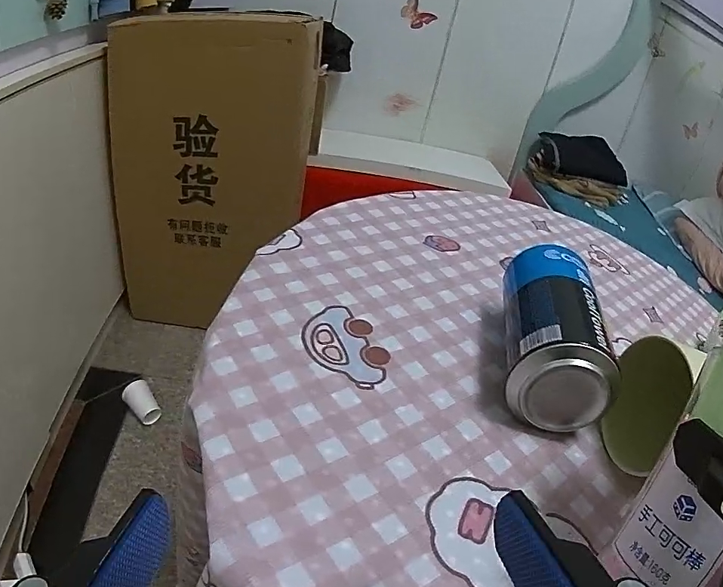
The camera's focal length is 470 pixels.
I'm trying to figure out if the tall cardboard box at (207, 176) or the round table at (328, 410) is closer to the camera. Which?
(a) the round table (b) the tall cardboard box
(a)
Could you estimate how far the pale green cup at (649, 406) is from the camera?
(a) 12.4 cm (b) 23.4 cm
(b)
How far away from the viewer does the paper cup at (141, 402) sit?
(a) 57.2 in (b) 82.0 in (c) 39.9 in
(c)
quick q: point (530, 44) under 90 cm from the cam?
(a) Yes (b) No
(b)
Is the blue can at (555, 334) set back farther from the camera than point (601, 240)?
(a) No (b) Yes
(a)
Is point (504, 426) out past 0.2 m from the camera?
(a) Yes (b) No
(a)
